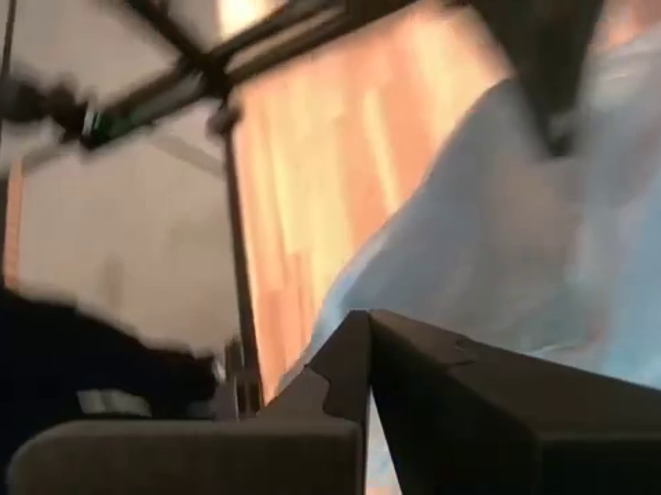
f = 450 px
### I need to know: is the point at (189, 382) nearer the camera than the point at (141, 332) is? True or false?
true

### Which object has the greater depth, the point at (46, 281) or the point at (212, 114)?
point at (46, 281)

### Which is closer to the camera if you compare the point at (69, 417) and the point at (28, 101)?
point at (28, 101)

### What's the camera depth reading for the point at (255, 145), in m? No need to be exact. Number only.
0.60

